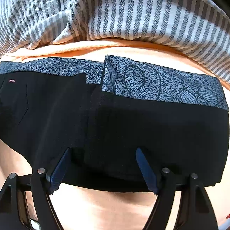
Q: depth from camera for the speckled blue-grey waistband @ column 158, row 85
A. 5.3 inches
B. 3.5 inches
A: A
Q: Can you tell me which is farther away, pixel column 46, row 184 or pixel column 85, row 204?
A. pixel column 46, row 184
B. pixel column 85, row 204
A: B
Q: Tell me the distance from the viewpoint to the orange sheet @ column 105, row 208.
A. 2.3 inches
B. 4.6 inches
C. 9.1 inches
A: B
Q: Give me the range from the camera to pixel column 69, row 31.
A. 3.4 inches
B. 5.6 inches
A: B
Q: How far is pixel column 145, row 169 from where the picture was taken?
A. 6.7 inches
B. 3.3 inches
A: B
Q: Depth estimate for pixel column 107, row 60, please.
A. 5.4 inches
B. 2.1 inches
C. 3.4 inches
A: A
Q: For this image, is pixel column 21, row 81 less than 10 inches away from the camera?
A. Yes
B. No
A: A
